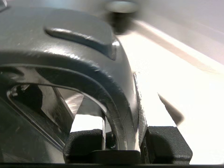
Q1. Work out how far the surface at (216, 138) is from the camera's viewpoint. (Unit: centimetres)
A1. 36.3 centimetres.

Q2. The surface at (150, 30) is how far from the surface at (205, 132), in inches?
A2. 13.3 inches.

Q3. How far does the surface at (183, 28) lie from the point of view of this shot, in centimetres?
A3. 42.0 centimetres.

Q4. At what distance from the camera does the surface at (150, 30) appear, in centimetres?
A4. 50.4 centimetres.

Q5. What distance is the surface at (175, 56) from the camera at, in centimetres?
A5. 48.7 centimetres.

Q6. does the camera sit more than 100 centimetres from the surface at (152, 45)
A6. No.

